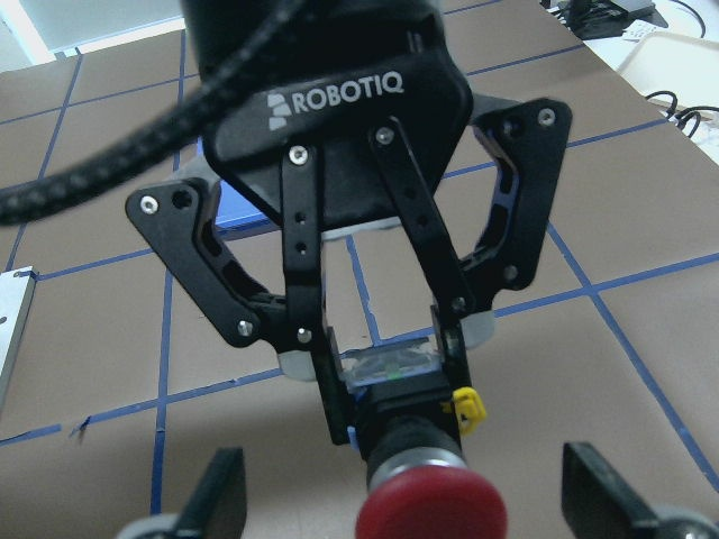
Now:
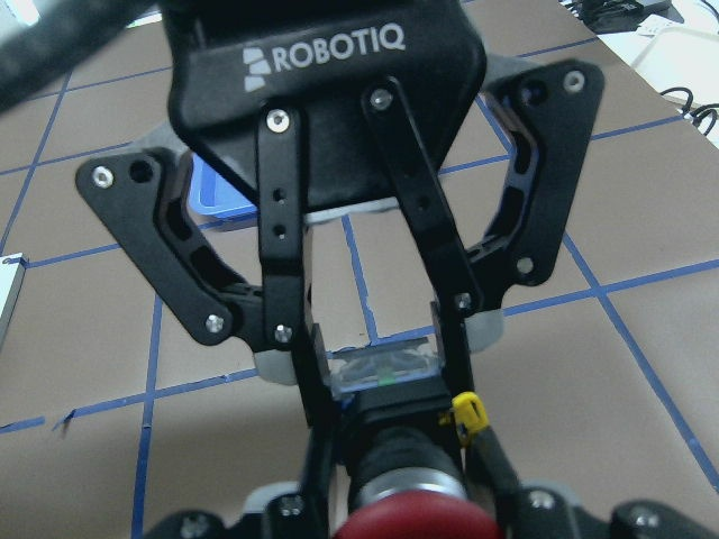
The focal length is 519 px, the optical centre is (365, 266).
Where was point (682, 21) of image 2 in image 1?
[666, 26]
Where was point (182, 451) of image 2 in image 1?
[196, 453]
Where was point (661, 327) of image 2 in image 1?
[650, 322]
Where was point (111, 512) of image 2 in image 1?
[130, 513]
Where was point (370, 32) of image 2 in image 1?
[374, 78]
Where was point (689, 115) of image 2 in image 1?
[674, 117]
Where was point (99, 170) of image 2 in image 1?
[145, 199]
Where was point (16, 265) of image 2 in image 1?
[26, 278]
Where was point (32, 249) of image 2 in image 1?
[41, 262]
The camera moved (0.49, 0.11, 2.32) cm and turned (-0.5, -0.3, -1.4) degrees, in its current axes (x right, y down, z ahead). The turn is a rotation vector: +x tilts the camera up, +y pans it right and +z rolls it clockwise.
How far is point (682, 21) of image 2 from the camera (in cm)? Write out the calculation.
Match in image 1: (666, 26)
Lens distortion: small
Without the rotation = (666, 26) rotated by (0.5, 0.3, 1.4) degrees = (677, 27)
Disparity in y = 27 - 21 = 6 px, too small to triangulate
Estimated depth ≈ 90.7 cm
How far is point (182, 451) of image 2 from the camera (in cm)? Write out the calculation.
Match in image 1: (196, 453)
Lens distortion: small
Without the rotation = (196, 453) rotated by (0.5, 0.3, 1.4) degrees = (195, 443)
Disparity in x = 195 - 182 = 13 px
Pixels from centre = 195 - 365 = -170 px
Depth = (focal length × move right - pixels from centre × move ahead) / disparity = (519 × 0.49 - (-170) × 2.32) / 13 = (254.31 - (-394.4)) / 13 = 648.71 / 13 = 49.9 cm
